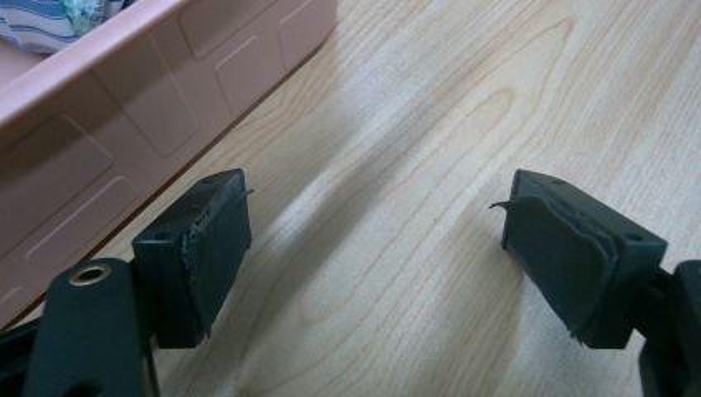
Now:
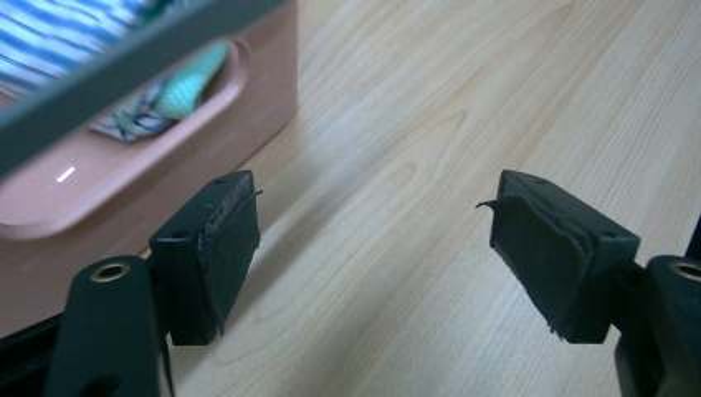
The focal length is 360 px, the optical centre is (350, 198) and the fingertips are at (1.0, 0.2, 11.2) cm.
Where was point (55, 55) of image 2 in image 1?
out of view
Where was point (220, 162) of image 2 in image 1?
[232, 84]
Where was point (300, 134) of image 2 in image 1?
[343, 56]
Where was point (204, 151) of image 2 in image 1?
[204, 55]
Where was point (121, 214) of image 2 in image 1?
[72, 153]
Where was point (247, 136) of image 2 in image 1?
[271, 46]
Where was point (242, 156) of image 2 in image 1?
[267, 83]
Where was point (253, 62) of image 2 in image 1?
out of view
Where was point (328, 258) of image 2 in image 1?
[402, 225]
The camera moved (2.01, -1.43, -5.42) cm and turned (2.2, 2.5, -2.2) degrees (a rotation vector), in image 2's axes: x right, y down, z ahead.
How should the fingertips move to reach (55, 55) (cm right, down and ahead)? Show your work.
Same point in image 1: out of view, so can't triangulate
Depth by eye ≈ 14.6 cm
Right of the camera ≈ -12.1 cm
Down from the camera ≈ -5.9 cm
From the fingertips = (right, down, depth) - fingertips = (-12.1, -5.9, 14.6) - (1.0, 0.2, 11.2) = (-13.1, -6.1, 3.4) cm
Between the fingers? no
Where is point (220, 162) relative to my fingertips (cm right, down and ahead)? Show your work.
Same point in image 1: (232, 84)
Lens distortion: small
Without the rotation = (232, 84) rotated by (-2.2, -2.5, 2.2) degrees = (220, 93)
Shift in y = 93 - 162 = -69 px
Pixels from centre = 93 - 198 = -105 px
Depth = (focal length * move down - pixels from centre * move ahead) / shift = (360 * (-1.43) - (-105) * (-5.42)) / (-69) = (-514.8 - 569.1) / (-69) = -1083.9 / (-69) = 15.7 cm
Right of the camera = (x - centre x) * depth / focal length = (220 - 350) * 15.7 / 360 = -5.7 cm
Down from the camera = (y - centre y) * depth / focal length = (162 - 198) * 15.7 / 360 = -1.6 cm
From the fingertips = (right, down, depth) - fingertips = (-5.7, -1.6, 15.7) - (1.0, 0.2, 11.2) = (-6.7, -1.8, 4.5) cm
Between the fingers? no
